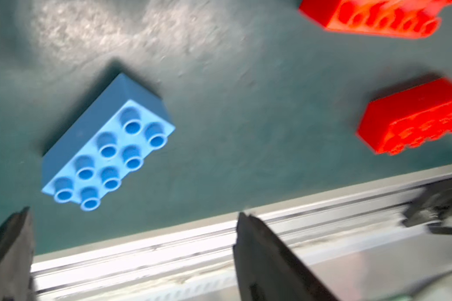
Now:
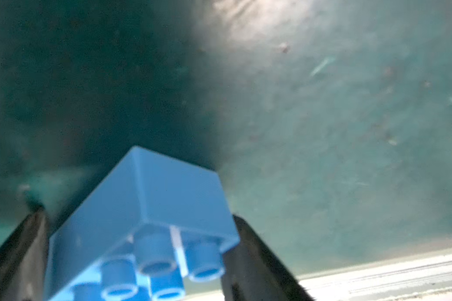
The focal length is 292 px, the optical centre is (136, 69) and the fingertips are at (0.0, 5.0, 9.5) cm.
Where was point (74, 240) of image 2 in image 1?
[77, 133]
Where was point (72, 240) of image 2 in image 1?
[76, 134]
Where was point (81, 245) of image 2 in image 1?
[82, 134]
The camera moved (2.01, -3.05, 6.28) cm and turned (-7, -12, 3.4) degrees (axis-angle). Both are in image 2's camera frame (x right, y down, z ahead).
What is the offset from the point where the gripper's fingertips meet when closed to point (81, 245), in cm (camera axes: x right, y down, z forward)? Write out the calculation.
Same point in image 1: (82, 134)
Lens distortion: small
Corrected for the turn = (82, 134) rotated by (7, 12, -3.4) degrees = (147, 98)
Shift in y = 98 - 245 = -147 px
Pixels from centre = 98 - 69 = 29 px
Depth = (focal length · move down - pixels from centre · move ahead) / shift = (292 · (-3.05) - 29 · 6.28) / (-147) = (-890.6 - 182.12) / (-147) = -1072.72 / (-147) = 7.3 cm
Right of the camera ≈ -1.4 cm
Down from the camera ≈ 4.1 cm
From the fingertips = (right, down, depth) - fingertips = (-1.4, 4.1, 7.3) - (0.0, 5.0, 9.5) = (-1.4, -0.9, -2.2) cm
Between the fingers? no
